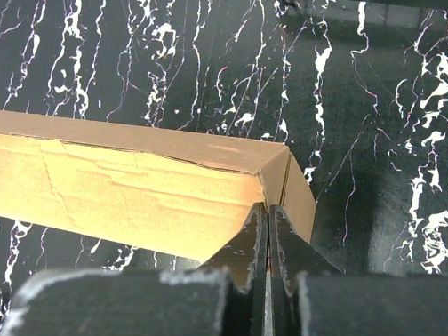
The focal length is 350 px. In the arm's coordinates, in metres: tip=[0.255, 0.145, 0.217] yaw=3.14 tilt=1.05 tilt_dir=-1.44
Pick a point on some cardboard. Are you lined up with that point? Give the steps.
Cardboard: at (164, 190)
Going straight down, the gripper lands at: (317, 220)
Error right in the image: about -0.052 m
Error up in the image: about 0.012 m
Image right, in the arm's axes = (cos(yaw), sin(yaw)) = (cos(3.14), sin(3.14)) = (-1.000, 0.002)
Image up, in the arm's axes = (-sin(yaw), cos(yaw)) = (-0.002, -1.000)
Move = error right * image right + error up * image up = -0.052 * (-1.000, 0.002) + 0.012 * (-0.002, -1.000) = (0.052, -0.012) m
New position = tip + move = (0.255, 0.145) + (0.052, -0.012) = (0.307, 0.133) m
Distance to move = sqrt(0.052^2 + (-0.012)^2) = 0.053 m
Lined up (within 0.02 m)? 0.053 >= 0.02, so no
